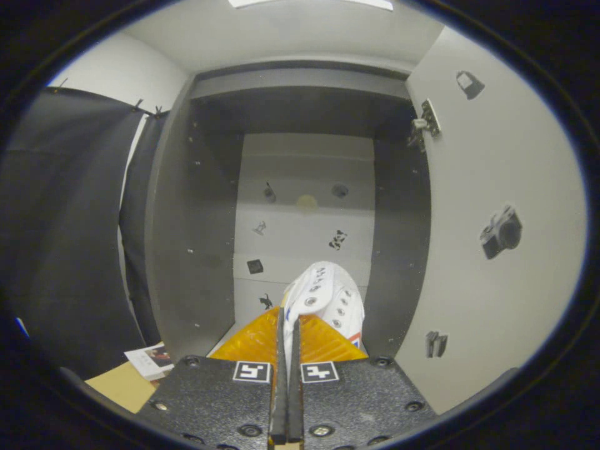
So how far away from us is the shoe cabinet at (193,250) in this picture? 31cm
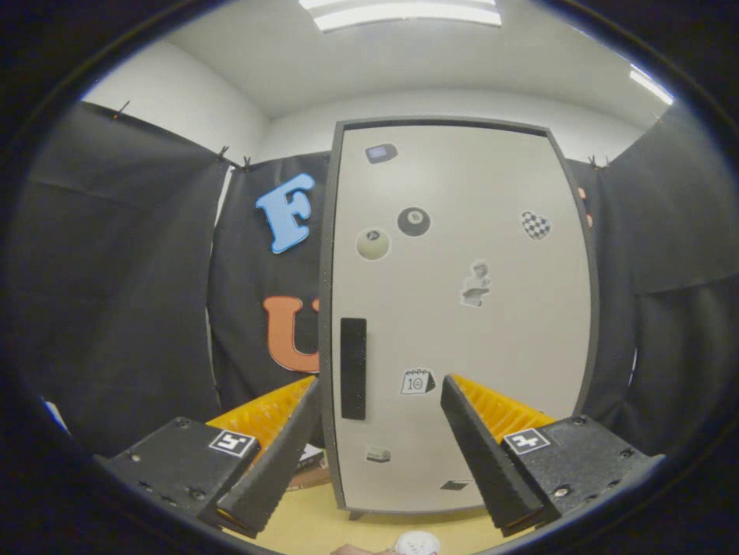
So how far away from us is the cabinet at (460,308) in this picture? 30cm
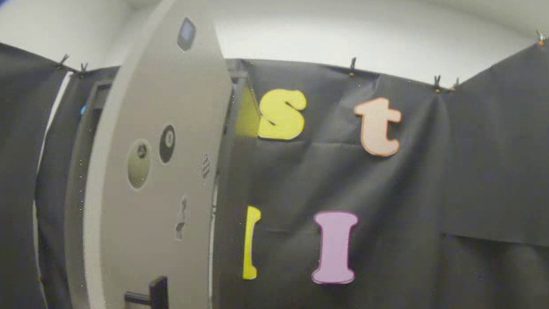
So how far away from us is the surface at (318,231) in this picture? 103cm
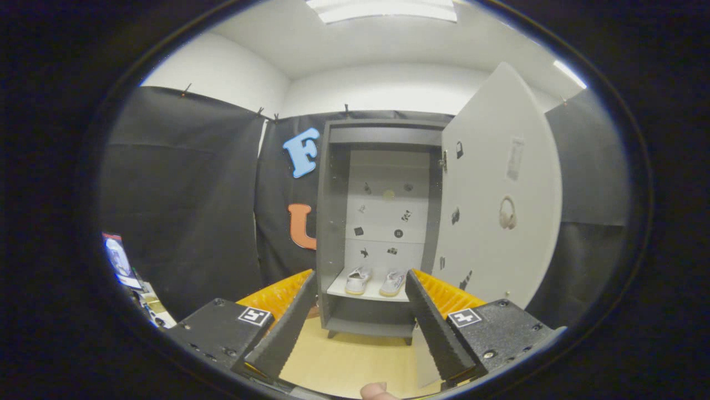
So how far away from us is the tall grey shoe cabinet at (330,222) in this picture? 60cm
